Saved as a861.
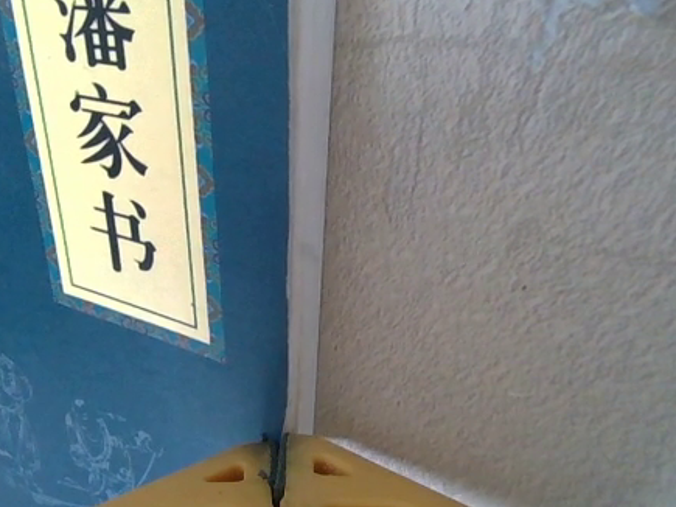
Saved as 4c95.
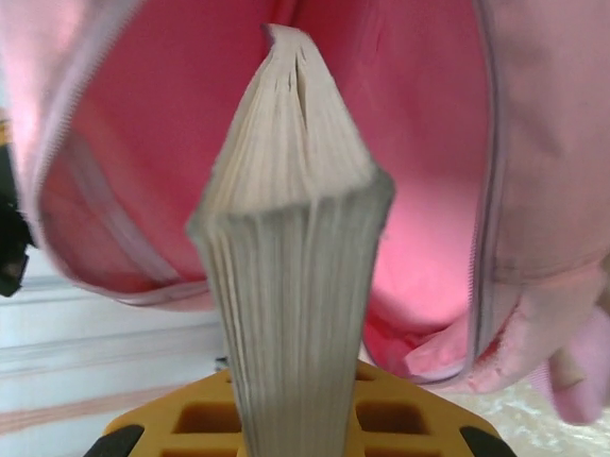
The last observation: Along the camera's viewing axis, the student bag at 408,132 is 27 centimetres out.
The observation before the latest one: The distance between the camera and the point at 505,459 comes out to 9 centimetres.
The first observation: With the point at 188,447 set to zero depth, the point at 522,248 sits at -2 centimetres.
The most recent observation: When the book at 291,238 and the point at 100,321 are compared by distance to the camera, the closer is the book at 291,238.
